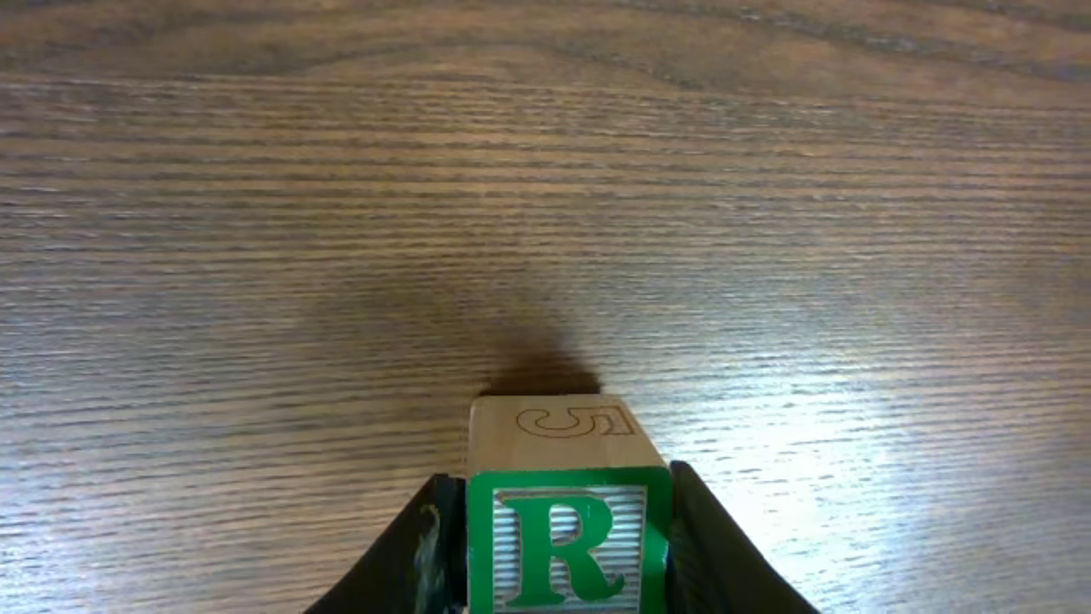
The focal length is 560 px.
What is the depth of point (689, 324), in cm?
11.5
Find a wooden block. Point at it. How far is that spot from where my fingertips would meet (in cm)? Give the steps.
Where the fingertips would meet: pixel (541, 503), depth ≈ 9.5 cm
Wooden block: pixel (570, 474), depth ≈ 7.7 cm
Ahead = object depth − fingertip depth = 7.7 − 9.5 = -1.8 cm
Right of the fingertips ≈ 0.4 cm
Down from the fingertips ≈ -1.0 cm
Distance = √(ahead² + right² + down²) = √((-1.8)² + 0.4² + (-1.0)²) = 2.1 cm
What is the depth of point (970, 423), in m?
0.14
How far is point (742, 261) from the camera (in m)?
0.12
